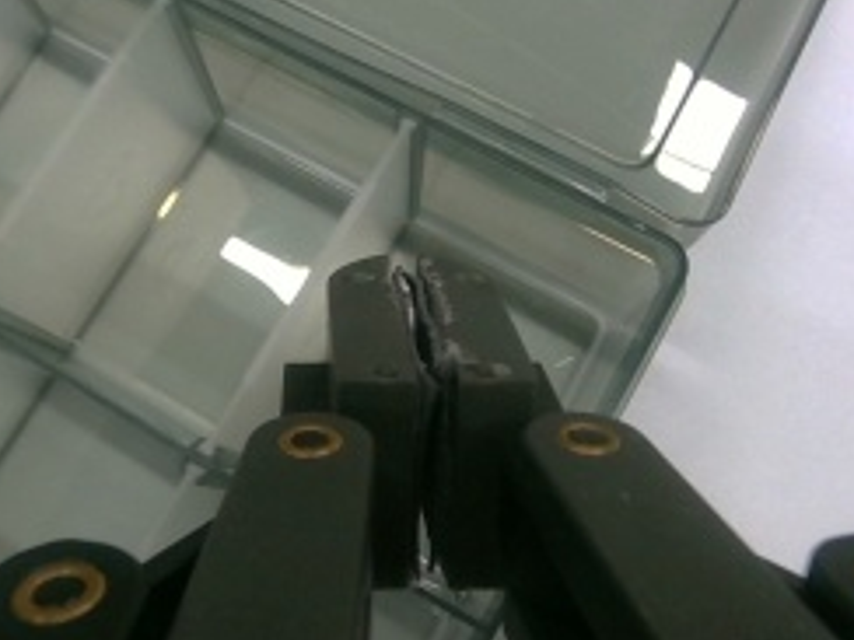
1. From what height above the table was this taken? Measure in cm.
15.4 cm
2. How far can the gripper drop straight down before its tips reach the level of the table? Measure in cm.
4.3 cm
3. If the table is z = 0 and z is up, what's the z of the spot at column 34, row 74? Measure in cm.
0.0 cm
